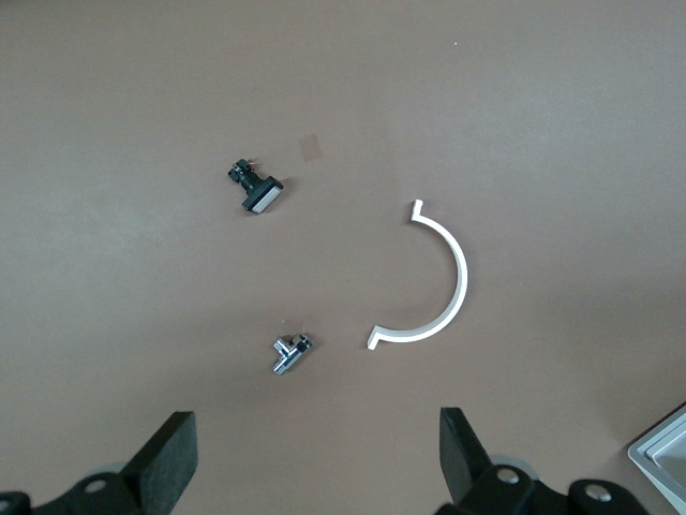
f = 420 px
I need the white curved strip at x=462, y=278 at the black knob at x=255, y=189. Do I move it left or right in the picture?
Answer: Left
Which side should the silver knob at x=292, y=352 be moved toward, right or left in this photo, to come in line with the gripper?
Answer: Right
Judging by the image, which way, down or up, should the white curved strip at x=462, y=278 go to reach the black knob at x=255, y=189?
Answer: Up
The black knob at x=255, y=189 won't move. To reach it, does the silver knob at x=292, y=352 go up or down in the image?
Answer: Up
